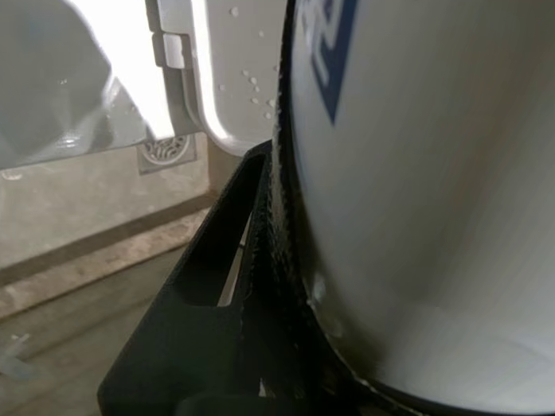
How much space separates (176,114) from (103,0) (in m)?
0.081

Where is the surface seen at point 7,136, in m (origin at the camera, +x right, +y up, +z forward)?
(-0.140, 0.038, 0.282)

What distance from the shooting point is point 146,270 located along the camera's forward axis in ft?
2.752

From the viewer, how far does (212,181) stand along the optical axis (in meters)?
0.945

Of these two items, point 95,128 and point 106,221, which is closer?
point 95,128

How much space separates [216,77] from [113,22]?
6.6 cm

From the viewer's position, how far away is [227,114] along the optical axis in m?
0.304

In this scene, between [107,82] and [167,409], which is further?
[107,82]

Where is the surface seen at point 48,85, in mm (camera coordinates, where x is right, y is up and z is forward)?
(-122, 66, 287)

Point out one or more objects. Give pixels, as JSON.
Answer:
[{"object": "bottle", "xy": [542, 153]}]

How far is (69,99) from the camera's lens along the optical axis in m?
0.297

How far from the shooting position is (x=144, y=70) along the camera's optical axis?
1.048 ft

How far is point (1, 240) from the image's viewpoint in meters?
0.722

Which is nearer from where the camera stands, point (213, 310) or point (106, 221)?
point (213, 310)

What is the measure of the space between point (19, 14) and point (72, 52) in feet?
0.100

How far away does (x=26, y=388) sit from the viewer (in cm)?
78.0

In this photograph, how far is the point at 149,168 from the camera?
2.816 feet
